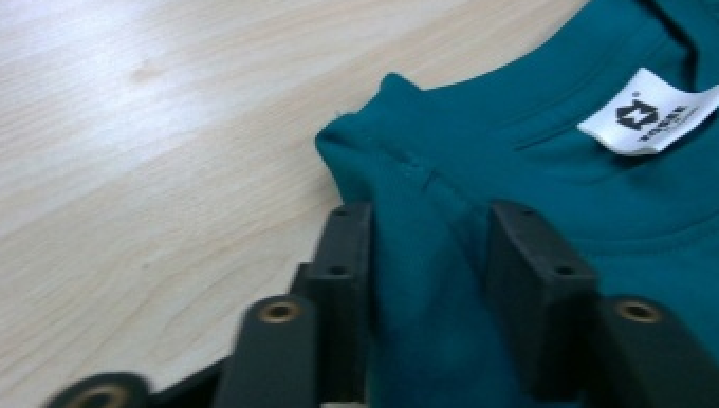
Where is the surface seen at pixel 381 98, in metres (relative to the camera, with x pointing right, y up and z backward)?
(0.006, 0.029, -0.125)

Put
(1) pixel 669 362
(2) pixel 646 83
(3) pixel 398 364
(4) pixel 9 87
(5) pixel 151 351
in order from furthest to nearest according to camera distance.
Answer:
(4) pixel 9 87 → (2) pixel 646 83 → (5) pixel 151 351 → (3) pixel 398 364 → (1) pixel 669 362

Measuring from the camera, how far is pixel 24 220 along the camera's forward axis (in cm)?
12.6

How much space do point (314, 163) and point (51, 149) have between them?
76 mm

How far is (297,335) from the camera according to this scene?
0.062 metres

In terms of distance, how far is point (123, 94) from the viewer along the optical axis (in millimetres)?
149

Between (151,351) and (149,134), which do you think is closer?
(151,351)

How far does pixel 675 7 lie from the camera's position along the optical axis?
0.147 metres

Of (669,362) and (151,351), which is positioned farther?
(151,351)

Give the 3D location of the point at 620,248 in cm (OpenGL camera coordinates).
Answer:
(5.6, -1.0, -9.4)

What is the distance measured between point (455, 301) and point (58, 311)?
93 mm

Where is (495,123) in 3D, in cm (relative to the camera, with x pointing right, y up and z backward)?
(3.6, 2.1, -11.9)

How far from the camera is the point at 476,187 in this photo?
0.334 ft

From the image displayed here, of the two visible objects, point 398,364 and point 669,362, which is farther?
point 398,364

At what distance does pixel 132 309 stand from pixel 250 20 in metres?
0.106

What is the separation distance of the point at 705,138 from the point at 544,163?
43 millimetres

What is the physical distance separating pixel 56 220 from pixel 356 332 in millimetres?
97

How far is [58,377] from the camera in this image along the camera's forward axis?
10.5cm

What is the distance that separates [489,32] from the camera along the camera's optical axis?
0.160 metres

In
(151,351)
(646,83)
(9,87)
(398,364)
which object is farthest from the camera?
(9,87)

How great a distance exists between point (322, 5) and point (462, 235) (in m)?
0.113

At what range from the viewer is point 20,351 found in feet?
0.356

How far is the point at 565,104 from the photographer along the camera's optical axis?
0.123 metres
